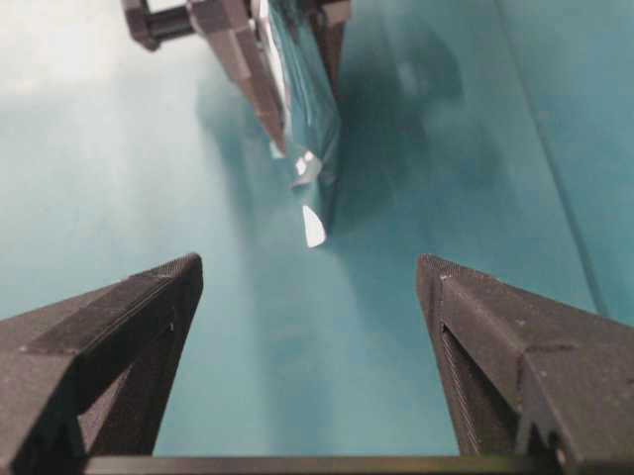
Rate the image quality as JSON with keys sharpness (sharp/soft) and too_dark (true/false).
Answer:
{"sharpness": "soft", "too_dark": false}
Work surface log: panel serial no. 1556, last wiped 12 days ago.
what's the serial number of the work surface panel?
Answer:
The panel's serial number is 1556.
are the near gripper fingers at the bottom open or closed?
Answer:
open, fingers apart
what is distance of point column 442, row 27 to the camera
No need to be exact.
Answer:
0.41 m
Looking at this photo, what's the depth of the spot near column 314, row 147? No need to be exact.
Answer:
0.23 m
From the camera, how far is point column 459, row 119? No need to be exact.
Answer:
0.39 m
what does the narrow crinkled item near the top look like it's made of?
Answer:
It looks like a thin, shiny film or foil.
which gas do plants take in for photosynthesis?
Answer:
Plants take in carbon dioxide for photosynthesis.
